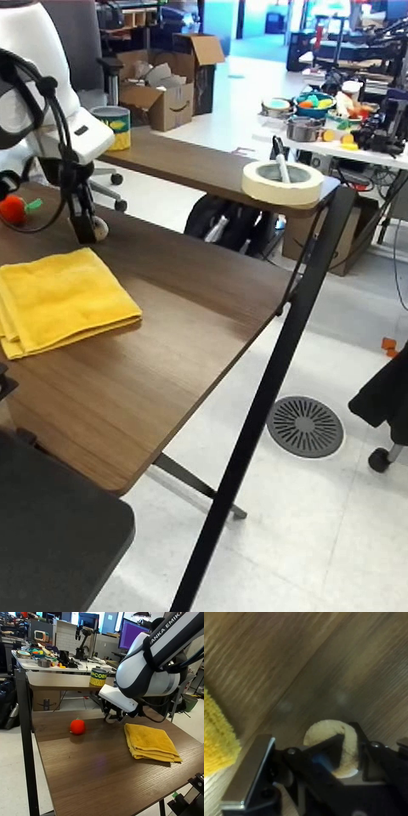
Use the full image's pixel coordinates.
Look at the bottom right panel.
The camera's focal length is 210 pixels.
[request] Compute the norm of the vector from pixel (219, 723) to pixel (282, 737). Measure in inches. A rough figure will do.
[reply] Estimated: 2 in.
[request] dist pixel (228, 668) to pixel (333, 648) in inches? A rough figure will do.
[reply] About 3 in.
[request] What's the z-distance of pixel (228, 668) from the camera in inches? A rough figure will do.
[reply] That's 5 in.
